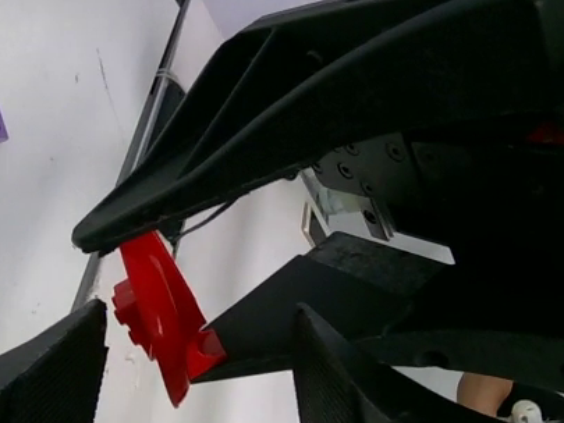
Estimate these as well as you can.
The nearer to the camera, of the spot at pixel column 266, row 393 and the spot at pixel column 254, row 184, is the spot at pixel column 254, row 184.
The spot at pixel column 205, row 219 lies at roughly 69.5 centimetres from the camera.
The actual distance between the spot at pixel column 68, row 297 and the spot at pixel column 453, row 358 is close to 37.9 centimetres.
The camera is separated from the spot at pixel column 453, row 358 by 14.5 centimetres.
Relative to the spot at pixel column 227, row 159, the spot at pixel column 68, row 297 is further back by 32.3 centimetres.
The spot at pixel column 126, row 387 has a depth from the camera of 48.4 centimetres.
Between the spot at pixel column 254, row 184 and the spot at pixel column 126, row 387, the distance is 41.8 centimetres.
